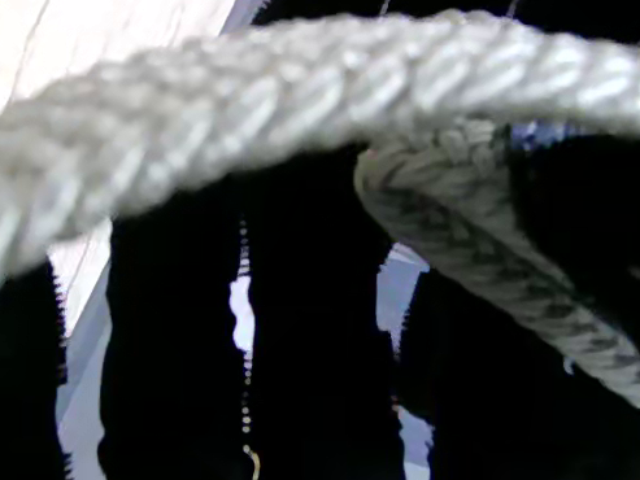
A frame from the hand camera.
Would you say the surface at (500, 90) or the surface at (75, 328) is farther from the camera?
Given the surface at (500, 90) and the surface at (75, 328), the farther one from the lens is the surface at (75, 328).
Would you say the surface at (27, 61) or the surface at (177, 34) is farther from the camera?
Given the surface at (27, 61) and the surface at (177, 34), the farther one from the lens is the surface at (177, 34).
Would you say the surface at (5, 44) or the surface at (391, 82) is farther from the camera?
Given the surface at (5, 44) and the surface at (391, 82), the farther one from the lens is the surface at (5, 44).
